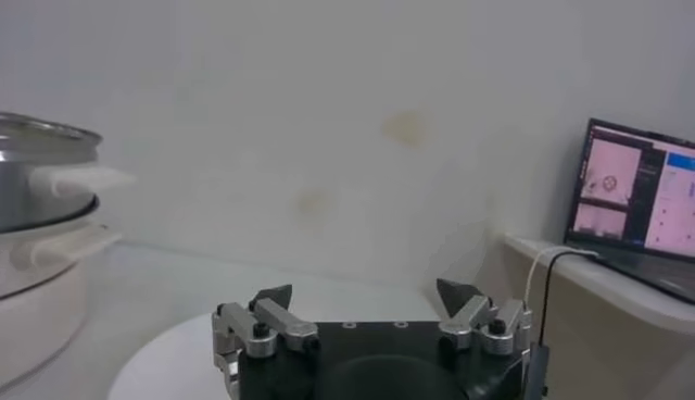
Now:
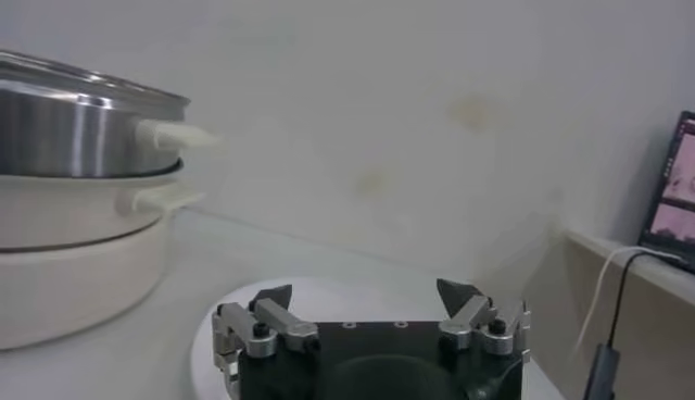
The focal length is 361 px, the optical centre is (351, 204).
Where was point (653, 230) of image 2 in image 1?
[575, 229]
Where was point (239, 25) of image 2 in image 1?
[164, 52]
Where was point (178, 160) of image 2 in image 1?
[93, 199]
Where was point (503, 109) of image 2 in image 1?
[432, 124]
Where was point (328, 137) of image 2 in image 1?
[265, 160]
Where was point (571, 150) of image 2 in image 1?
[499, 159]
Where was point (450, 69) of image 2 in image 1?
[379, 88]
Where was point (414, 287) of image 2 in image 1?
[359, 303]
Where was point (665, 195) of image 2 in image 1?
[583, 195]
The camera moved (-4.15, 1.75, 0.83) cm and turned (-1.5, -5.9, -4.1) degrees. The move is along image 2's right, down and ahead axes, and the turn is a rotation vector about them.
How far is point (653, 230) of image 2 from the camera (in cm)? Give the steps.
In image 1: (575, 229)
Lens distortion: small
Without the rotation = (575, 229) rotated by (1.5, 5.9, 4.1) degrees = (627, 239)
Parallax in x = 627 - 653 = -26 px
Pixels from centre = 627 - 351 = 276 px
Depth = (focal length * move right - pixels from centre * move ahead) / parallax = (361 * (-4.15) - 276 * 0.83) / (-26) = (-1498.15 - 229.08) / (-26) = -1727.23 / (-26) = 66.4 cm
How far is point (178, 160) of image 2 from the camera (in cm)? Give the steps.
In image 1: (93, 199)
Lens distortion: small
Without the rotation = (93, 199) rotated by (1.5, 5.9, 4.1) degrees = (146, 174)
Parallax in x = 146 - 178 = -32 px
Pixels from centre = 146 - 351 = -205 px
Depth = (focal length * move right - pixels from centre * move ahead) / parallax = (361 * (-4.15) - (-205) * 0.83) / (-32) = (-1498.15 - (-170.15)) / (-32) = -1328 / (-32) = 41.5 cm
